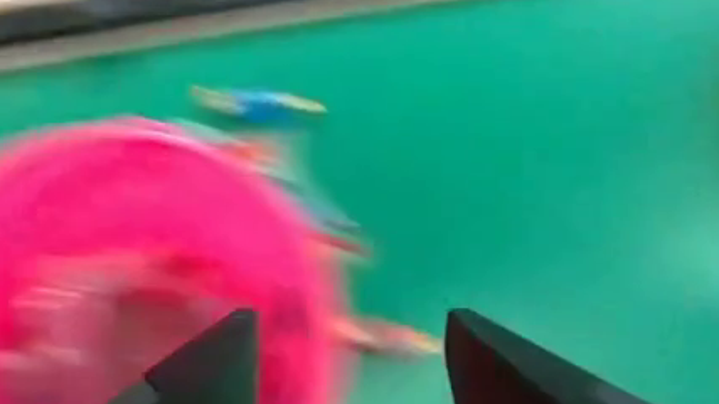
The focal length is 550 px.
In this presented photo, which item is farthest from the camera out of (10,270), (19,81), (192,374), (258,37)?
(258,37)

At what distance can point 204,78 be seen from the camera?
1.077 feet

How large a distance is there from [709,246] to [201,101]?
35.6cm

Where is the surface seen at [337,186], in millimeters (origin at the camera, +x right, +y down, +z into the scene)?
(-14, -9, 330)

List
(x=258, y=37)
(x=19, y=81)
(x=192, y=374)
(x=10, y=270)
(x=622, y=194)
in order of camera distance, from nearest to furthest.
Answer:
(x=192, y=374)
(x=10, y=270)
(x=19, y=81)
(x=258, y=37)
(x=622, y=194)

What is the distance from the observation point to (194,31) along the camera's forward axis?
1.100 feet

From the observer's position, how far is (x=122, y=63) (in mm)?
316

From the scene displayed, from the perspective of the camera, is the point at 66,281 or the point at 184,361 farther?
the point at 66,281

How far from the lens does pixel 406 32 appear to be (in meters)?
0.382

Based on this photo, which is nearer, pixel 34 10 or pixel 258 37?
pixel 34 10

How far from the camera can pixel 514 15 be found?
0.415 m

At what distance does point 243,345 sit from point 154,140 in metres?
0.131

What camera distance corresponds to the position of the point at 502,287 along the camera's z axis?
1.115 feet

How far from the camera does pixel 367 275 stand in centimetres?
31.7

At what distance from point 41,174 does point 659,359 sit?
1.195 feet

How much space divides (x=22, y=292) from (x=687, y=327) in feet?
1.274

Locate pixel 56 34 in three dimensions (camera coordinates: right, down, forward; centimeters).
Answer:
(-17.7, -9.8, 30.8)

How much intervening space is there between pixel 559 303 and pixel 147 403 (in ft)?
1.064

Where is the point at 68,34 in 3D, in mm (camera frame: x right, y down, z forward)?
(-171, -98, 310)

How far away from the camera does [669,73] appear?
17.33 inches

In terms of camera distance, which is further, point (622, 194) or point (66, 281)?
point (622, 194)

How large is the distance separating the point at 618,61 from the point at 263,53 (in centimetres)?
26.6

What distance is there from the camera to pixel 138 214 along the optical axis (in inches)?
8.37
